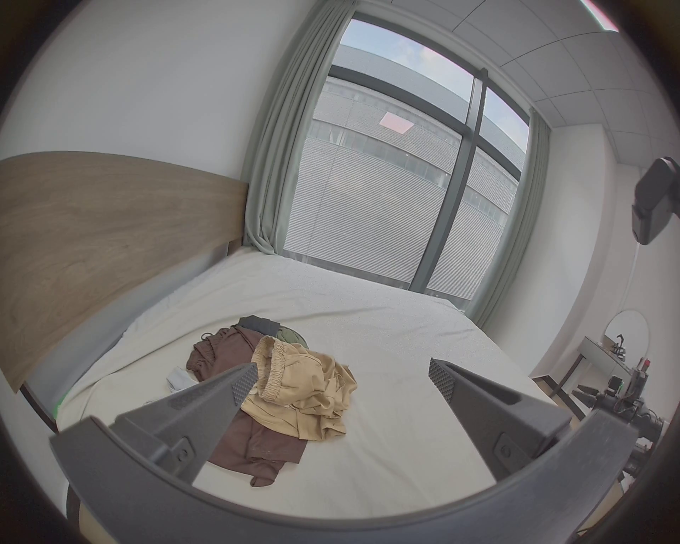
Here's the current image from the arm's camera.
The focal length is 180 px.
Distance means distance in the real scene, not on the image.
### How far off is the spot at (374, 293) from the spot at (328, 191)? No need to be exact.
0.85 metres

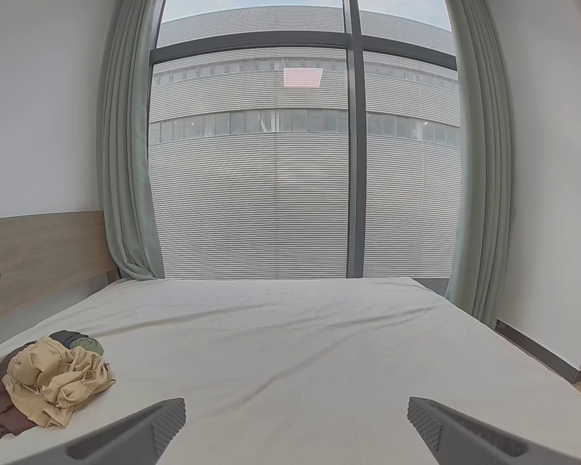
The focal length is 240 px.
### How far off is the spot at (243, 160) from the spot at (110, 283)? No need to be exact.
1.18 metres

